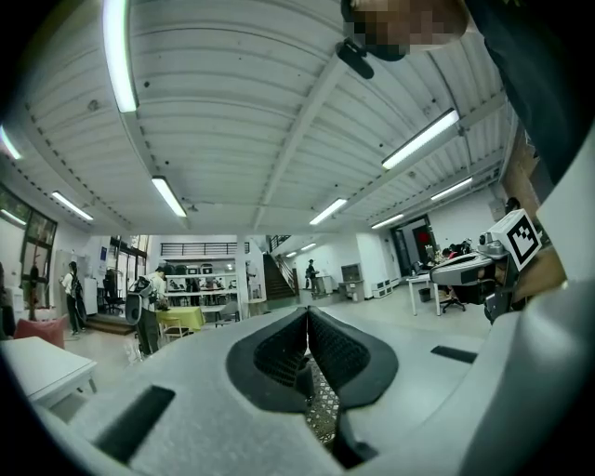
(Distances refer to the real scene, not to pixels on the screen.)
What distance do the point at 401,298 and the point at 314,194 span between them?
150.66 inches

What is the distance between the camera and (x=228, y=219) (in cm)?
358.0

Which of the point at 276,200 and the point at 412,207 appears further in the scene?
the point at 412,207

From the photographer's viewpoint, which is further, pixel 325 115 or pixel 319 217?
pixel 319 217

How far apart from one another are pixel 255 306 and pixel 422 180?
17.893ft

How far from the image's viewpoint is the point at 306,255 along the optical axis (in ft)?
20.480

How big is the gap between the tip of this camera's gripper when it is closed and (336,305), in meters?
4.894

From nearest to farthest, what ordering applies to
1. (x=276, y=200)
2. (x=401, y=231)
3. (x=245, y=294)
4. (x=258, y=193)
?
(x=258, y=193) → (x=276, y=200) → (x=245, y=294) → (x=401, y=231)

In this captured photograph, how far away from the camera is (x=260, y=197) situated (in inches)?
112.94

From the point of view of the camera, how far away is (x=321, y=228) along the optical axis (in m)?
5.136

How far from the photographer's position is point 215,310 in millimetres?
2549

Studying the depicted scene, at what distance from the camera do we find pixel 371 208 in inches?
163.42

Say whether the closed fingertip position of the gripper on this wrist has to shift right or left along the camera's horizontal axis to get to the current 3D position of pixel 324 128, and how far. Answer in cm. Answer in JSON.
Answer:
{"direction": "right", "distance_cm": 25.3}

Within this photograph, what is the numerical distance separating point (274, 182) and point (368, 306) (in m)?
3.944

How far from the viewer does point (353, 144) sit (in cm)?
179.9

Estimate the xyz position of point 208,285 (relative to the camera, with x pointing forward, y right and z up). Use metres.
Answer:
(4.755, -3.741, -1.866)

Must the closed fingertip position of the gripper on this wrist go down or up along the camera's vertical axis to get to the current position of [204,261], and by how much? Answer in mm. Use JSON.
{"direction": "down", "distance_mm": 545}

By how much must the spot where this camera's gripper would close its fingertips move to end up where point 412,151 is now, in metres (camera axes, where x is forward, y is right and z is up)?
(1.308, 1.426, 1.216)

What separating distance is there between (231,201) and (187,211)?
117.6 cm

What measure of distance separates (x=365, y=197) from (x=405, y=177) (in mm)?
1078

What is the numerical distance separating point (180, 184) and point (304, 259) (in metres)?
5.281

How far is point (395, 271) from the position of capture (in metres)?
5.386

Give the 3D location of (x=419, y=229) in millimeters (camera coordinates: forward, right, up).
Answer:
(5060, 4955, 397)

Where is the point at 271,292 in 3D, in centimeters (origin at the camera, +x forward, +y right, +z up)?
(591.8, -142.6, -239.3)

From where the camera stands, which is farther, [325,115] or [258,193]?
[258,193]

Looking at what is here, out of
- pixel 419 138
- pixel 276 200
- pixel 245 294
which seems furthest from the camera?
pixel 245 294

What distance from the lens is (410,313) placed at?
2323 mm
